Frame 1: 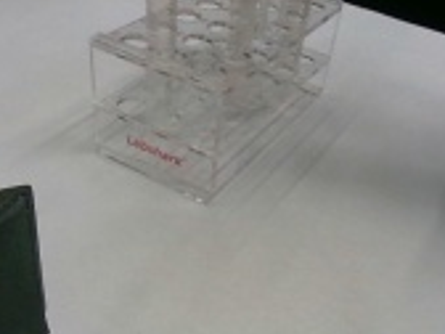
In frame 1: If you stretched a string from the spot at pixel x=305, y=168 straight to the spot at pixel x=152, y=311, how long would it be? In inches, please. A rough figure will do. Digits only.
6

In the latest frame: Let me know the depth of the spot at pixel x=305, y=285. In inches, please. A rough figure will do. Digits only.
11

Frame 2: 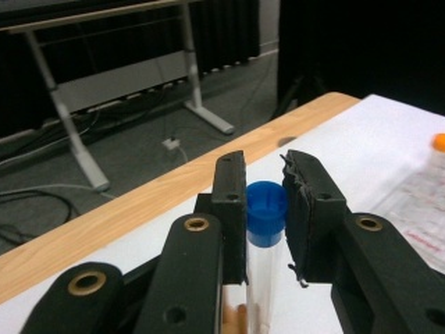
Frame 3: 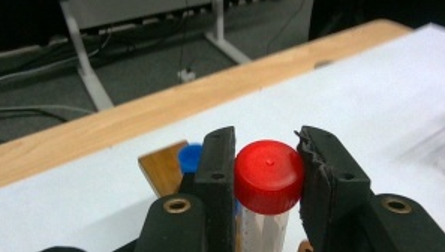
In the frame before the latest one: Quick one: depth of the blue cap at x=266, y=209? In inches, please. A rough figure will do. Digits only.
3

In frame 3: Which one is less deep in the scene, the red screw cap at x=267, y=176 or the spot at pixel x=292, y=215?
red screw cap at x=267, y=176

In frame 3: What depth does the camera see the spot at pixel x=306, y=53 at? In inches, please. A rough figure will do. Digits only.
22

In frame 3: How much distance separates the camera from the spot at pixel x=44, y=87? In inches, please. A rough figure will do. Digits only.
64

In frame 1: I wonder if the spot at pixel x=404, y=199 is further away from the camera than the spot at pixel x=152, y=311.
yes

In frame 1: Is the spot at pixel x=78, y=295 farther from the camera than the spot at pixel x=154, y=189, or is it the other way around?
spot at pixel x=154, y=189

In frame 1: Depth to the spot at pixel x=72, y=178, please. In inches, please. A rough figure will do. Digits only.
13

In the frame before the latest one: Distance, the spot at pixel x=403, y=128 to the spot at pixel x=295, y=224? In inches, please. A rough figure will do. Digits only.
21

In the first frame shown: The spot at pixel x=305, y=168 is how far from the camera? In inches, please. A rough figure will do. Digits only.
14

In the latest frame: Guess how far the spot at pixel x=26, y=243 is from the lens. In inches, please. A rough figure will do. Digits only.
10

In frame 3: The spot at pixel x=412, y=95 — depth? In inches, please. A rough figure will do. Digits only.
16

